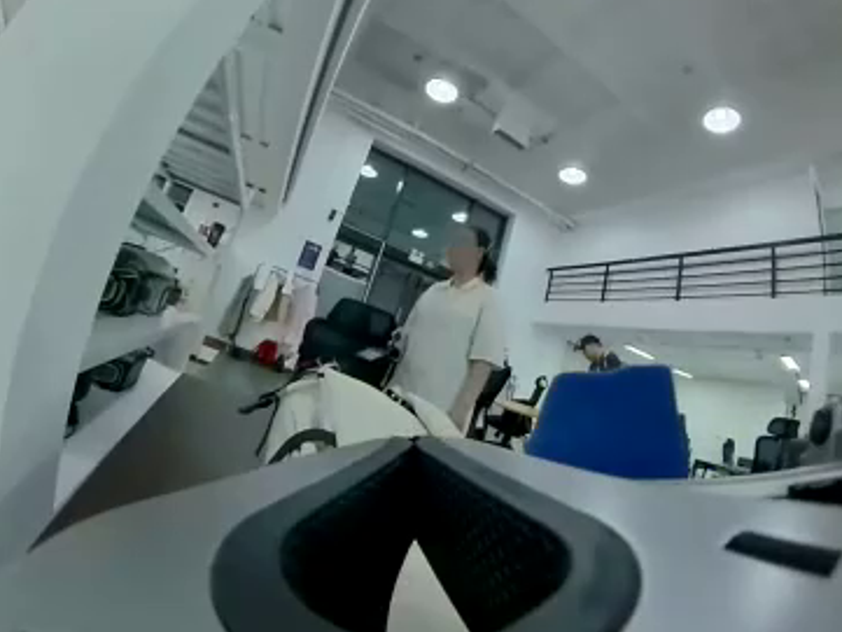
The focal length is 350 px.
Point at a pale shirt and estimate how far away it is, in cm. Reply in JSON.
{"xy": [451, 332], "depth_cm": 149.1}
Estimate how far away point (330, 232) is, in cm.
588.6
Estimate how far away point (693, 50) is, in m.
3.604
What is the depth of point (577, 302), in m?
6.576
